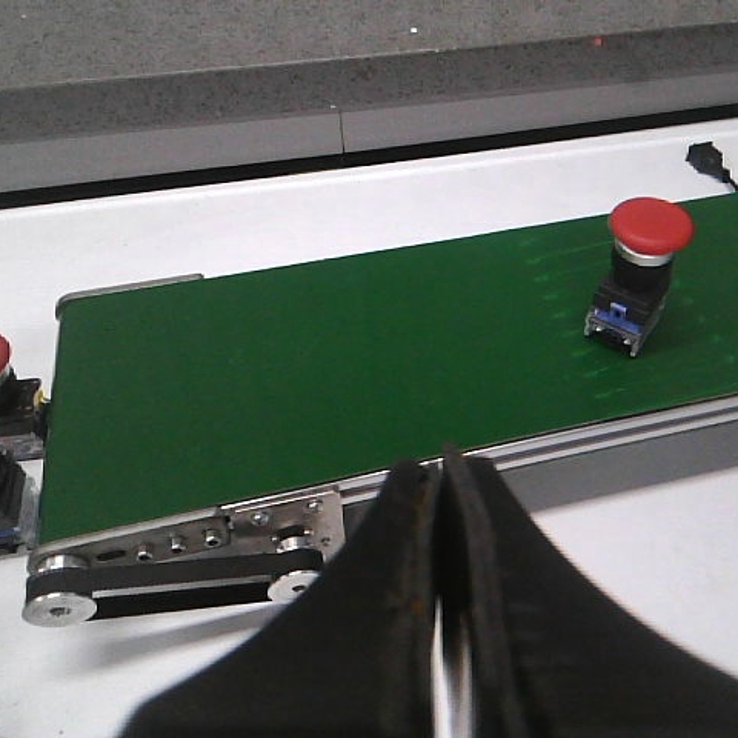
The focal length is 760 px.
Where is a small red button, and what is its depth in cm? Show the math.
Pixel: (652, 226)
Edges: (612, 213), (689, 239)
Apparent span = sqrt((689 - 612)^2 + (239 - 213)^2) = 81 px
True span ≈ 3.7 cm
Depth = focal length * true span / apparent span = 760 * 3.7 / 81 = 34.7 cm
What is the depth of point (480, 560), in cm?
8.1
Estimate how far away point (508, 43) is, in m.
0.576
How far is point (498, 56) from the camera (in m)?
0.579
